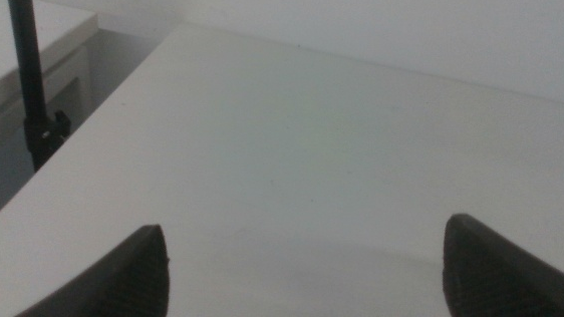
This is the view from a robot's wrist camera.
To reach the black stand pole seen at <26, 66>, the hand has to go left.
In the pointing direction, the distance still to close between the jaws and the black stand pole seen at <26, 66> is 281 mm.
